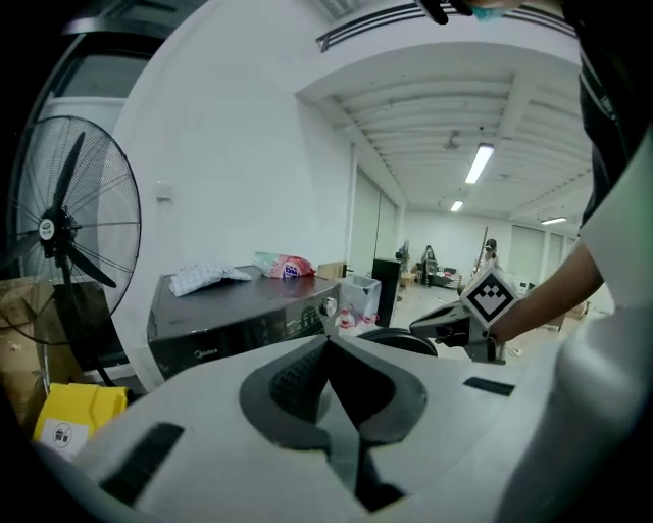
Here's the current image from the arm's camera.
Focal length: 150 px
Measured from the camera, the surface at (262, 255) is 0.61 m away.
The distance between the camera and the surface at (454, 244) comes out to 3.93 m.
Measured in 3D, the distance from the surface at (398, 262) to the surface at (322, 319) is 1.89 m.
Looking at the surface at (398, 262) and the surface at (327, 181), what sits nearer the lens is the surface at (327, 181).
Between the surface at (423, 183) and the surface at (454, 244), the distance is 2.24 m.
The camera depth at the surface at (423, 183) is 3.12 m.
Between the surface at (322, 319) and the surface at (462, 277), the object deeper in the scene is the surface at (462, 277).
